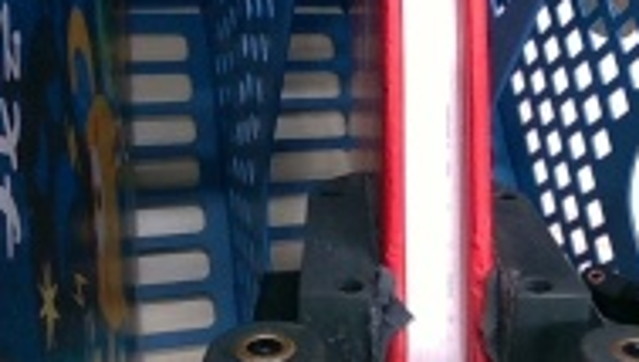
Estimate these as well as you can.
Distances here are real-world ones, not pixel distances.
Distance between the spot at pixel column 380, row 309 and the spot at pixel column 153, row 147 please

Roughly 0.308m

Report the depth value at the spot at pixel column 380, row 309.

Roughly 0.083m

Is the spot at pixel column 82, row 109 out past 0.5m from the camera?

No

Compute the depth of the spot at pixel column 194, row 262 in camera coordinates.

Roughly 0.360m

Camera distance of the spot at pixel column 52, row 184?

Roughly 0.167m

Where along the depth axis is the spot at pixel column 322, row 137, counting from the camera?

Roughly 0.398m

